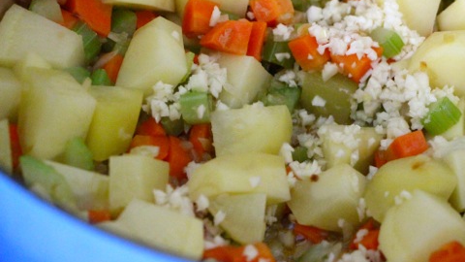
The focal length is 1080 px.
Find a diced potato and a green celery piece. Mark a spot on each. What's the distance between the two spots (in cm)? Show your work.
Diced potato: at (160, 229), depth ≈ 28.3 cm
Green celery piece: at (47, 181), depth ≈ 29.4 cm
Difference in the image plane ≈ 3.4 cm
Depth difference = 29.4 - 28.3 = 1.1 cm
Distance = sqrt(difference in the image plane^2 + depth difference^2) = sqrt(3.4^2 + 1.1^2) = 3.6 cm
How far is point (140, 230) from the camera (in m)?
0.282
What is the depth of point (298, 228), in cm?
33.0
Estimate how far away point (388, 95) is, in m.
0.362
